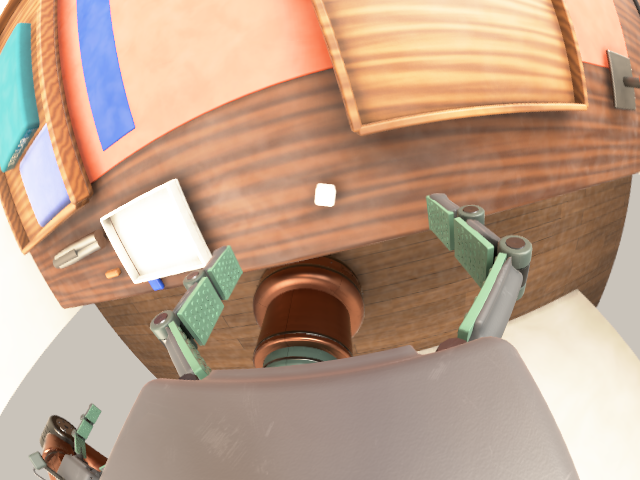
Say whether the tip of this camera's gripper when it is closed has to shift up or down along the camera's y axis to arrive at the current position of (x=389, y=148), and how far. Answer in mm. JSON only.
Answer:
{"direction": "up", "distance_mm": 103}

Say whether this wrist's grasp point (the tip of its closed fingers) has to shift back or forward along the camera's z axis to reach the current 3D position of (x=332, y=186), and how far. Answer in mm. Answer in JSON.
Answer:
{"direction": "forward", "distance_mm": 113}

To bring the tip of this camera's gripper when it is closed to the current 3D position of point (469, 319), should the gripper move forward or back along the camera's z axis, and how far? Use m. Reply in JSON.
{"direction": "back", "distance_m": 0.107}

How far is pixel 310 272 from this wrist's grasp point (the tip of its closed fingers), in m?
0.844

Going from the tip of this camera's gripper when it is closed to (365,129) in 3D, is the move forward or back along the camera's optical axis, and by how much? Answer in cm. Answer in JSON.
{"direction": "forward", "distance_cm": 5.5}

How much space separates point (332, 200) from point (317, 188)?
2.1 cm

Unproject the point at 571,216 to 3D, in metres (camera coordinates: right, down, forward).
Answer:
(1.540, -0.144, 1.010)

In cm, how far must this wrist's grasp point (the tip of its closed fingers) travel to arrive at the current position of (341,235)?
15.4

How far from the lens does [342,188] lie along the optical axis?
296 mm

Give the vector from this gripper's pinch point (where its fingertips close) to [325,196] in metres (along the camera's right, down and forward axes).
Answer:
(0.001, -0.046, 0.108)

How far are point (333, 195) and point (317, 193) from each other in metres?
0.018

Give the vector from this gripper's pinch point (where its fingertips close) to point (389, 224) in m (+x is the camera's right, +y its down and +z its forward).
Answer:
(0.083, -0.017, 0.144)

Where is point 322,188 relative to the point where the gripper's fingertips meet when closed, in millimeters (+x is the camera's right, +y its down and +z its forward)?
(-3, -54, 106)

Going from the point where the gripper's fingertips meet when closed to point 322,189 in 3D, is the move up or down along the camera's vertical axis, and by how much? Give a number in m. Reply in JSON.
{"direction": "up", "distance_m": 0.053}

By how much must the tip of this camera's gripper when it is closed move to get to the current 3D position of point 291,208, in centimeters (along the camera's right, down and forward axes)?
(-4.0, -3.6, 13.8)

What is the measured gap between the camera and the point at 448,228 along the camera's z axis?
0.424 feet

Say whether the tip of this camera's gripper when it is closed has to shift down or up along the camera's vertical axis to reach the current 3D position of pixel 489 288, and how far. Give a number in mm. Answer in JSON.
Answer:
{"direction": "down", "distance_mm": 18}

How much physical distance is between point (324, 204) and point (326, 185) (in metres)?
0.022

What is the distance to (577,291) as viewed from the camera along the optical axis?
4.073 ft

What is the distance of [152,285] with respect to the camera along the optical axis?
0.364 meters
